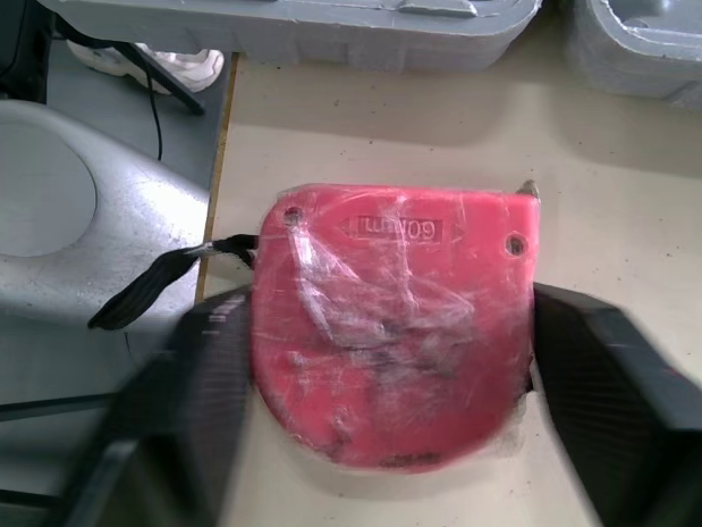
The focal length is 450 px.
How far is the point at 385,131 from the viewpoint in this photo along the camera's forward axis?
0.110 m

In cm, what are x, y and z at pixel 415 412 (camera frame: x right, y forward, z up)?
(1.2, 8.6, -2.9)

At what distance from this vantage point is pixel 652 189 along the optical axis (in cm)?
10.7

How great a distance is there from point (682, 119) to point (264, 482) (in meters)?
0.131

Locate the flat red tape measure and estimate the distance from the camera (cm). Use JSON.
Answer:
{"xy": [395, 332], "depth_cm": 8.8}

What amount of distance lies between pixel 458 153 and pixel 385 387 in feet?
0.193

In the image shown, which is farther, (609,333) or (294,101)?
(294,101)

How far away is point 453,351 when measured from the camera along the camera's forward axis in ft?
0.286

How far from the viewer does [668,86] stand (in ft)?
0.333

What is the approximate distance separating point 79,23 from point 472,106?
0.095m

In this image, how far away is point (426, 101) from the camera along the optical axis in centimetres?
11.0

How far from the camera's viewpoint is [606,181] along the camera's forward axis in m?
0.107

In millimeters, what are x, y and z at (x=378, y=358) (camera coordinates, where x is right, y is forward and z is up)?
(5, 87, -19)

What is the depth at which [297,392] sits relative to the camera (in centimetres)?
8.7

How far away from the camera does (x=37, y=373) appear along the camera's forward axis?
30.35 inches

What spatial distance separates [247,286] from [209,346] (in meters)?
0.026

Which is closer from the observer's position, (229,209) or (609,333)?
(609,333)

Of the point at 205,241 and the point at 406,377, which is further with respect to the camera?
the point at 205,241
